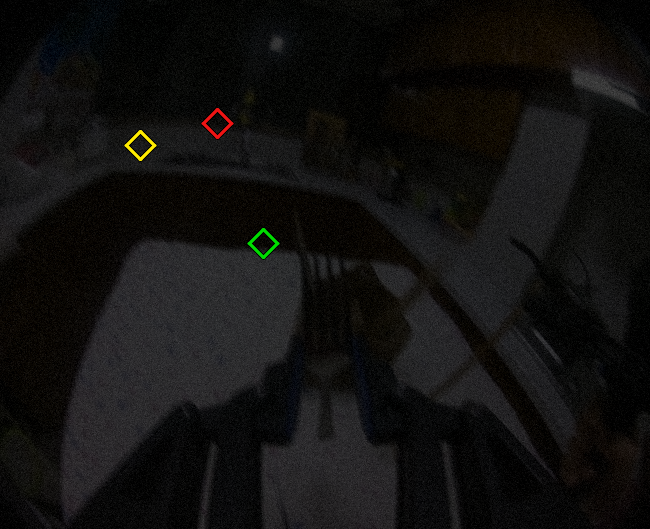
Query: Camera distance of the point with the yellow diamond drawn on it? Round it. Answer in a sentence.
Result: Along the camera's viewing axis, the point with the yellow diamond drawn on it is 4 feet out.
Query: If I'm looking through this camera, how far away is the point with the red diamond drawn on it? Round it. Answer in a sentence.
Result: The distance from the camera to the point with the red diamond drawn on it is 4 feet.
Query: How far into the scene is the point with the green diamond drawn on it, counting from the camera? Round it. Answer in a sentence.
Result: The image puts the point with the green diamond drawn on it at a depth of 5 feet.
